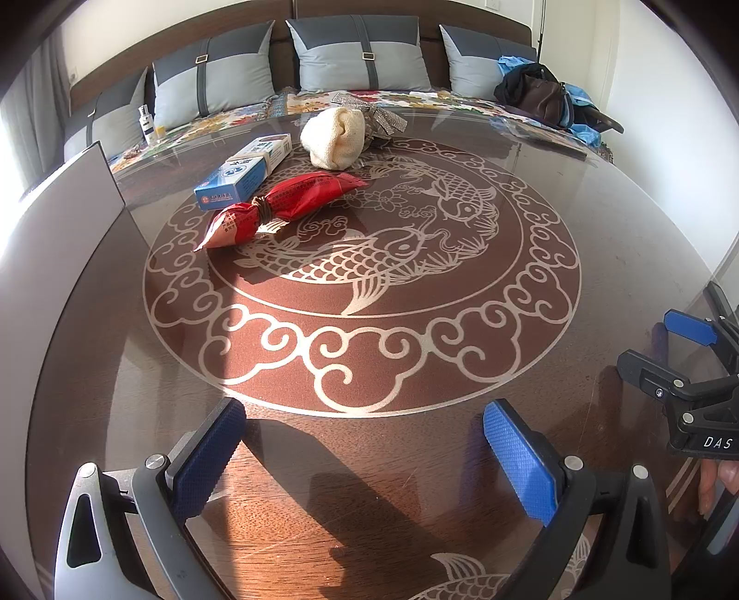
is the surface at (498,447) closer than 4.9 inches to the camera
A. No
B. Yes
B
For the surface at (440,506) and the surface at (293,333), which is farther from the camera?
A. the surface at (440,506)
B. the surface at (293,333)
B
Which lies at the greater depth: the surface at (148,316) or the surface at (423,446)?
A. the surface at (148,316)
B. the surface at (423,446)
A
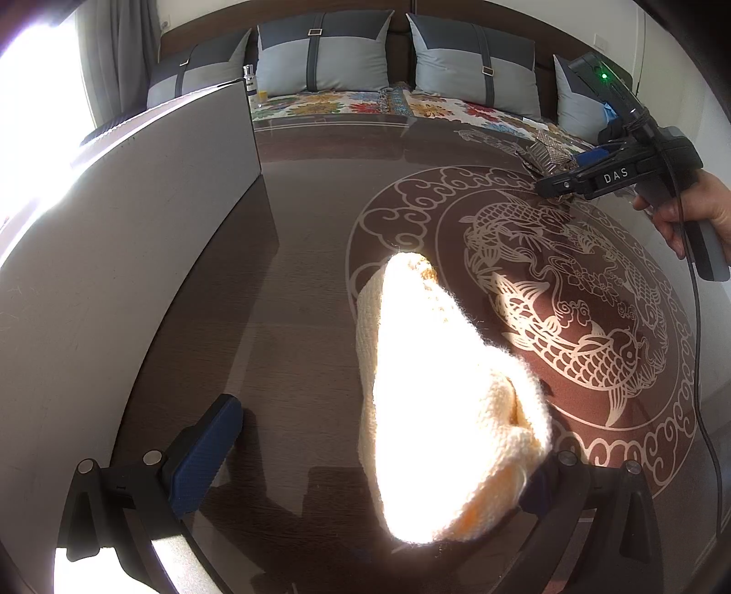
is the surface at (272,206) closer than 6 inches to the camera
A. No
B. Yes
A
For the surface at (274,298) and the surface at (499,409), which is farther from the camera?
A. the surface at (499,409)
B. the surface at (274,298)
B
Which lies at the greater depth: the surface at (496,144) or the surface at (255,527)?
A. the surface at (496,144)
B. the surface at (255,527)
A
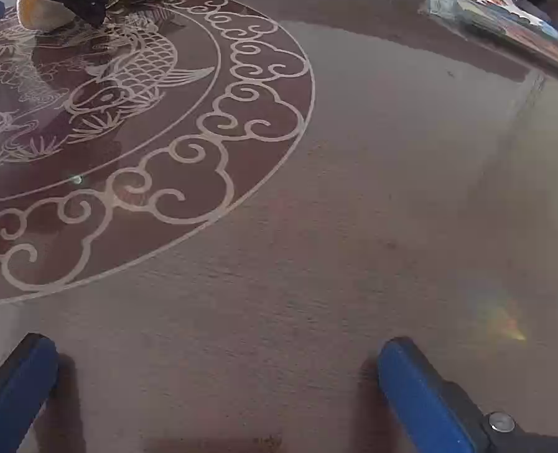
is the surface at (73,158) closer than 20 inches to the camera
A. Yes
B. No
A
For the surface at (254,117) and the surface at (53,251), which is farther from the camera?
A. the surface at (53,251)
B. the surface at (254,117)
B
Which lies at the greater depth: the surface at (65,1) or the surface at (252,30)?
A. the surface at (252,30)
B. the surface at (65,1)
A
